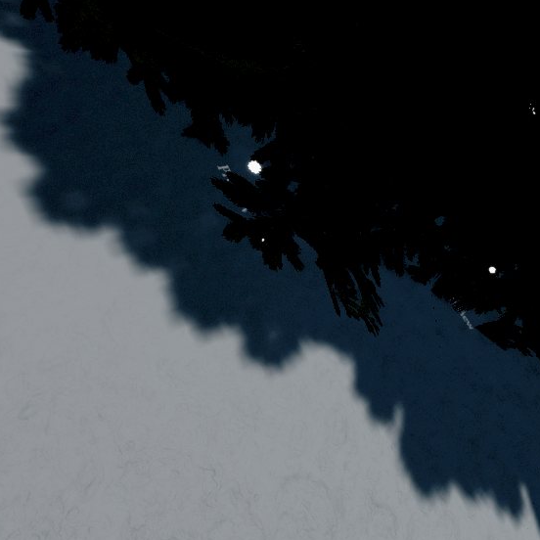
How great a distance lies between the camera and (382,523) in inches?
103

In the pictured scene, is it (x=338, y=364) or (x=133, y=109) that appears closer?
(x=338, y=364)

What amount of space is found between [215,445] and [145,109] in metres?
3.33

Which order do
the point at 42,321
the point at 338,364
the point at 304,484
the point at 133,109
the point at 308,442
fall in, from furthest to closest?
the point at 133,109 → the point at 338,364 → the point at 308,442 → the point at 304,484 → the point at 42,321

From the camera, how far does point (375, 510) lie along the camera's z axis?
264 centimetres

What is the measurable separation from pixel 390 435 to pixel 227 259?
239 cm

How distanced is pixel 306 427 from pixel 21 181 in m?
3.07

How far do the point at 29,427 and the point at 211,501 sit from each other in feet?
4.15

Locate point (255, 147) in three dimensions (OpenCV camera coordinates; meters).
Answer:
(-0.16, -1.51, 3.94)

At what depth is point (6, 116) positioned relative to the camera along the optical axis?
108 inches

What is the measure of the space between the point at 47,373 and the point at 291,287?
2101 millimetres

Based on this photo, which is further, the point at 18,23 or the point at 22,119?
the point at 18,23

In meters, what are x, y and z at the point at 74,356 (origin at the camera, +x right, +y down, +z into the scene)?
(-1.34, 0.60, 2.21)

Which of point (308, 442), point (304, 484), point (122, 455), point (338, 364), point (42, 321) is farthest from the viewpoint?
point (338, 364)

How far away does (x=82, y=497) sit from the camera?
1.92 metres

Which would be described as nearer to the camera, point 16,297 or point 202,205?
point 16,297

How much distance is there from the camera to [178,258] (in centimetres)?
286

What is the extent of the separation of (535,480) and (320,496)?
3.22 metres

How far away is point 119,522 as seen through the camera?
6.36 ft

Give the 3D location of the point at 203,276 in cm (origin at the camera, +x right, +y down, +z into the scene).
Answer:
(-59, 6, 288)

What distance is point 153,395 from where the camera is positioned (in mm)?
2312

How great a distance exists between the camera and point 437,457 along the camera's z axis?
3.16 metres

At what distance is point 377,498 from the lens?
8.84 feet
